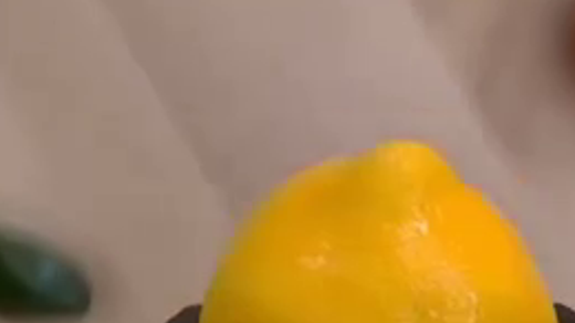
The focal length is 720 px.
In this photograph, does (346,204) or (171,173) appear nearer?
(346,204)

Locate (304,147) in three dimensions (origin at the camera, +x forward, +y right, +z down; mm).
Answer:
(255, 6, -5)

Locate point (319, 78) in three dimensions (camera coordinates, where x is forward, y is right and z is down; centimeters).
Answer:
(25.7, 1.1, -2.9)

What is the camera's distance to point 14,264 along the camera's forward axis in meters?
0.243

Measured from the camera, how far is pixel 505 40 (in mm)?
247

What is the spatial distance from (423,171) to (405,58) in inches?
6.68

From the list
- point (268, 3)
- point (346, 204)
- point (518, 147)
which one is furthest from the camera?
point (268, 3)

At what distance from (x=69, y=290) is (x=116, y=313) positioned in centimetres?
2.3

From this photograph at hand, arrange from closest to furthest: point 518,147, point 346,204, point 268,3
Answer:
1. point 346,204
2. point 518,147
3. point 268,3

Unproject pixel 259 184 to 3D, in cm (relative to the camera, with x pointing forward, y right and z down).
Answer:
(25.6, -1.0, 0.9)

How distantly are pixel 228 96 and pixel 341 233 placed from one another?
0.182 metres

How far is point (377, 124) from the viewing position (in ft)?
0.825

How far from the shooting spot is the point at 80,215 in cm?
26.7

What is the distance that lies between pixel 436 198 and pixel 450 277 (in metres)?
0.011

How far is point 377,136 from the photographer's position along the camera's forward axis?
25.1 centimetres

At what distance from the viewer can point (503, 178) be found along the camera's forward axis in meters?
0.242

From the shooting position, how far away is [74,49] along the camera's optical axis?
27.5 centimetres

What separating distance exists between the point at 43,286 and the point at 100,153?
5.4 cm

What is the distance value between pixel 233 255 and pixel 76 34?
20.6cm

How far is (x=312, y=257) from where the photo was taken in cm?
8.3

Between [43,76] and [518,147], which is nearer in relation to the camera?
[518,147]

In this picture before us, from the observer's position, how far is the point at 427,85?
0.250 meters

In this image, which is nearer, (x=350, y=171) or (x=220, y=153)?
(x=350, y=171)
